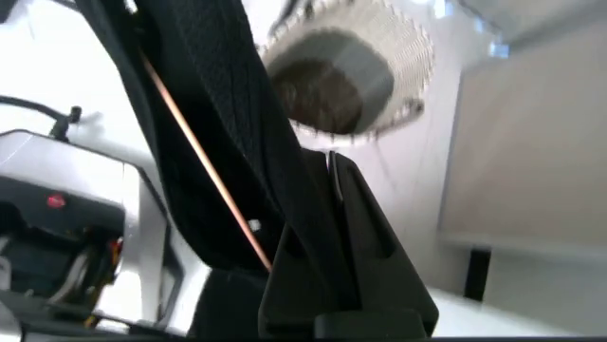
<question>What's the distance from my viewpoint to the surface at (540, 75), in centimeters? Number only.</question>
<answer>109.2</answer>
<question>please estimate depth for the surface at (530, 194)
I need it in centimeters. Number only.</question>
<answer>98.9</answer>
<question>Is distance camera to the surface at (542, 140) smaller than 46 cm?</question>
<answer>No.</answer>
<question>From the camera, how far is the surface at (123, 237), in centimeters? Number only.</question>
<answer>66.2</answer>
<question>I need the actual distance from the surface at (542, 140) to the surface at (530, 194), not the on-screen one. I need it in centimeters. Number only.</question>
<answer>19.2</answer>
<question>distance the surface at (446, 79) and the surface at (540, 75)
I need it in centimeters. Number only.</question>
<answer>34.8</answer>
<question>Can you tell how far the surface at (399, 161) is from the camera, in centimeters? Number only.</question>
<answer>123.3</answer>
